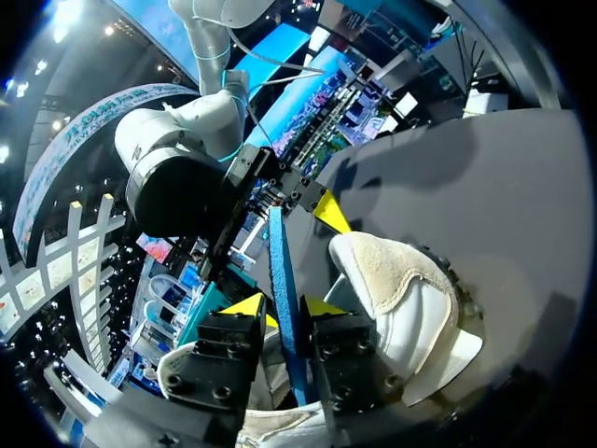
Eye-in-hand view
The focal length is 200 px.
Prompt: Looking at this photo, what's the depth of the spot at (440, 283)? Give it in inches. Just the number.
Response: 2.9

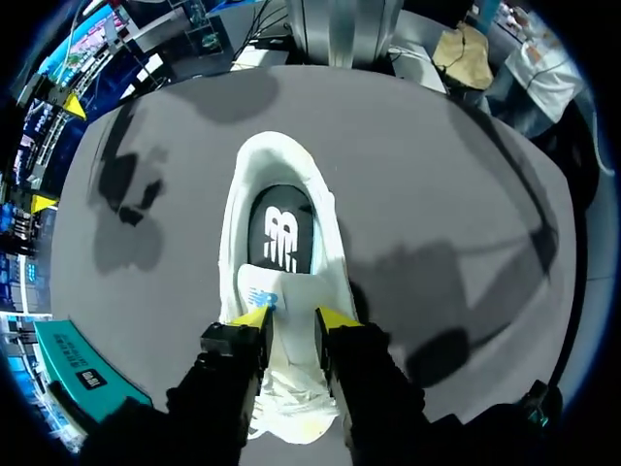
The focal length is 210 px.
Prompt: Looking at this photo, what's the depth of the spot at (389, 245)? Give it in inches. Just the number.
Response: 8.3

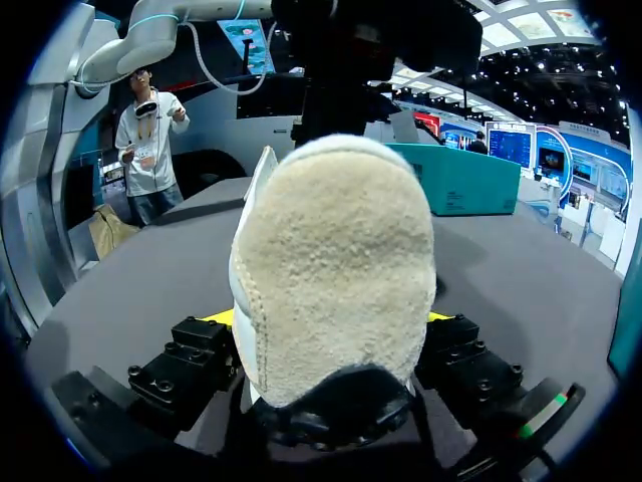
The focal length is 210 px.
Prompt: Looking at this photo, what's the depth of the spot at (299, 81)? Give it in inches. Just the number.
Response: 84.8

